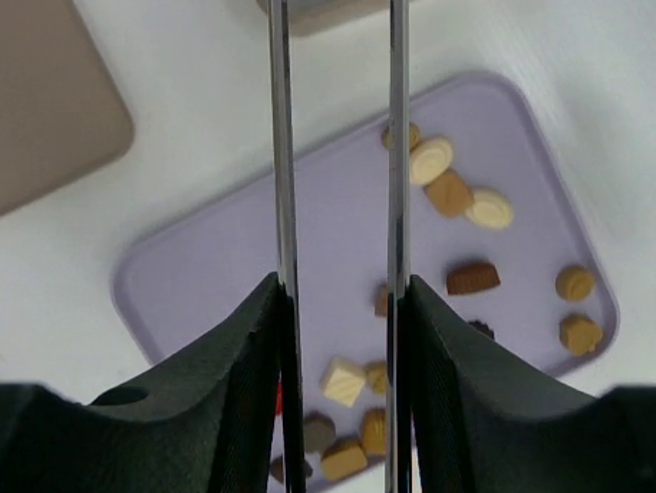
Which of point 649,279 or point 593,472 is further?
point 649,279

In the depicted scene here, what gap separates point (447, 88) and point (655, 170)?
0.514ft

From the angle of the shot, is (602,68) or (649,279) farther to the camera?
(649,279)

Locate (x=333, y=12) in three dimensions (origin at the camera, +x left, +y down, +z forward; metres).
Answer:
(-0.003, -0.133, 0.315)

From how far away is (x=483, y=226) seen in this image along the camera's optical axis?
37.4 cm

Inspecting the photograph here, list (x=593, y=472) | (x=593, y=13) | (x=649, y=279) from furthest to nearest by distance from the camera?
(x=649, y=279) → (x=593, y=13) → (x=593, y=472)

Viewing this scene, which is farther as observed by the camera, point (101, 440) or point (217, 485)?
point (217, 485)

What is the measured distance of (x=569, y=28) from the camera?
0.356m

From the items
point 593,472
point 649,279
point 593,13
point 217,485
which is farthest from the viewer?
point 649,279

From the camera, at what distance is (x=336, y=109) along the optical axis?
372 mm

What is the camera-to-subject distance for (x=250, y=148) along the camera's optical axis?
379 millimetres

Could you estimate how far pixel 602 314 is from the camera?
39.2 cm

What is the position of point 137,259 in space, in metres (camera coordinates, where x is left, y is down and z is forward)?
(0.131, 0.009, 0.395)

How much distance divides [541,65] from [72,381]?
1.296 ft

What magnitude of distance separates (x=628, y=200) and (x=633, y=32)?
0.113m

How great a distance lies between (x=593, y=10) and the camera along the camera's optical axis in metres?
0.353

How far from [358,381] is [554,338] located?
14.4cm

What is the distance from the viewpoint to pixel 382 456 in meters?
0.412

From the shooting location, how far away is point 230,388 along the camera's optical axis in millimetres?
78

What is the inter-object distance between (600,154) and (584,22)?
0.290 ft

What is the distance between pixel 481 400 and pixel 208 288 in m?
0.345

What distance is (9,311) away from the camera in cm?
40.7

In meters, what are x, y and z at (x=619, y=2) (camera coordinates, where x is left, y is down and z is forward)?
(-0.192, -0.160, 0.351)
